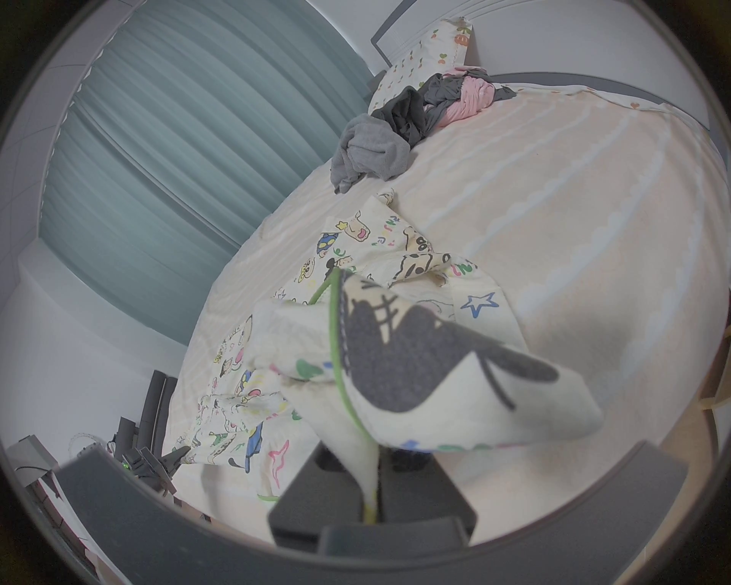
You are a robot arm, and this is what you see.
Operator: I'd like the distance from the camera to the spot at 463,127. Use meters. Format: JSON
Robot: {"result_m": 0.315}
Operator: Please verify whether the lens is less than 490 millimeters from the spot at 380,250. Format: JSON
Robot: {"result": true}
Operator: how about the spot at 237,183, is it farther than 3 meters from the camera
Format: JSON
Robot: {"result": false}
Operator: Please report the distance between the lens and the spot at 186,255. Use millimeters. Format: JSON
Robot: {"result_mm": 1323}
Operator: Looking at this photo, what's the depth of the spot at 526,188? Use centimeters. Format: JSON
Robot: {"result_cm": 15.8}
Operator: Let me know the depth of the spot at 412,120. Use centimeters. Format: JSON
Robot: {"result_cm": 34.4}
